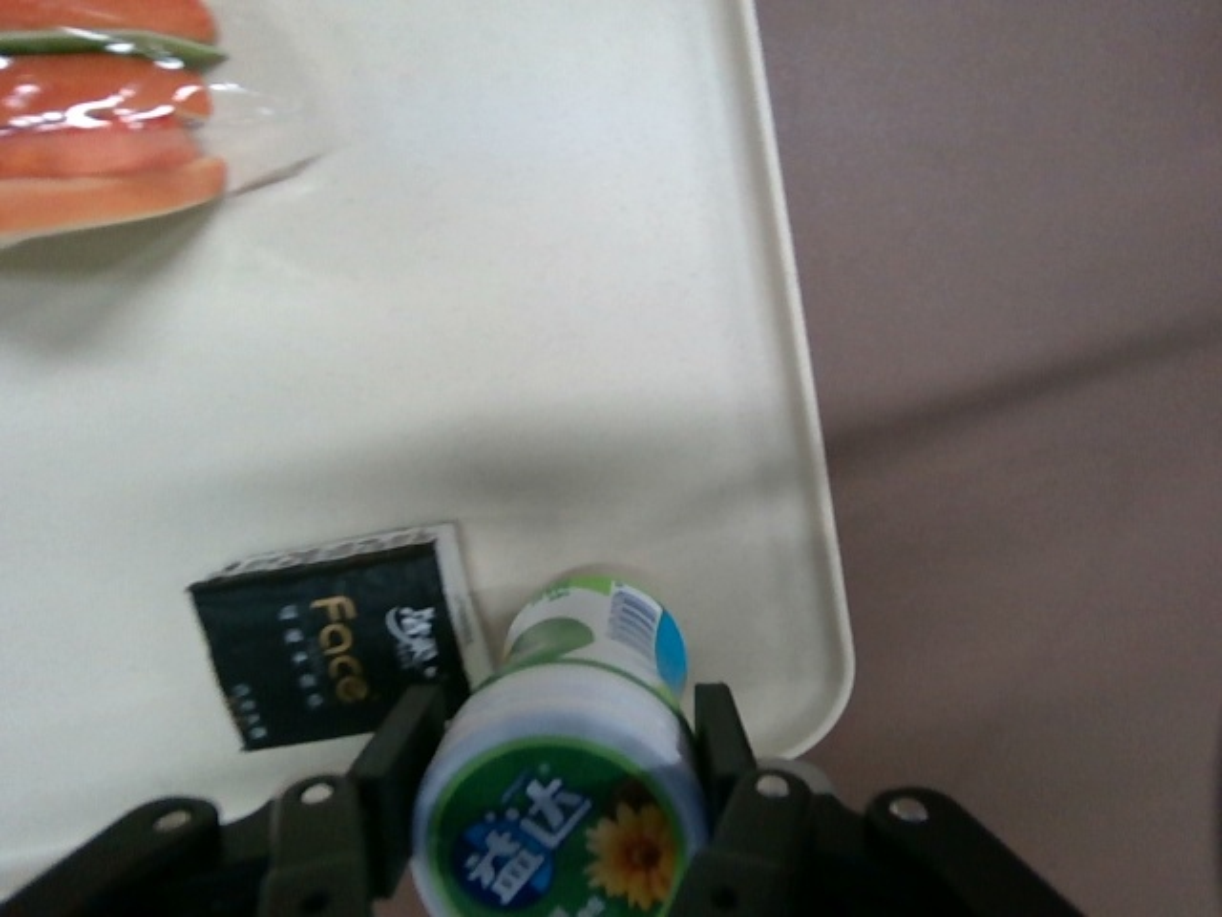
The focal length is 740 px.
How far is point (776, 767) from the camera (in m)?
0.109
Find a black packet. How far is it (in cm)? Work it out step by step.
Location: (319, 631)
Edge pixels: (322, 545), (362, 732)
Span in the image = √((362 - 322)² + (732 - 545)²) = 191 px
Real span ≈ 5.5 cm
Depth = focal length · real span / span in the image = 740 · 5.5 / 191 = 21.3 cm
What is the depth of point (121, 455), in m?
0.220
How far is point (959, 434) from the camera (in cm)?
21.7
